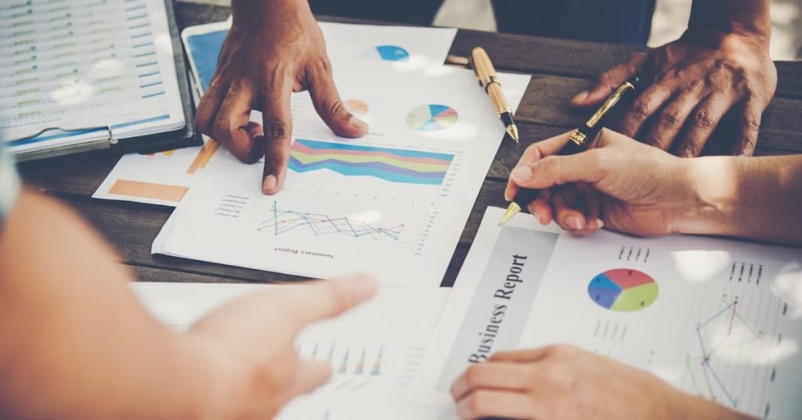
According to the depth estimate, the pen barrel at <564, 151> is 0.853 metres from the camera.
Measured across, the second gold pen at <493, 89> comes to 0.012 metres.
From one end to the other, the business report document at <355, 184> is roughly 0.299 metres.
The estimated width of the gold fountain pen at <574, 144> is 0.012 metres.
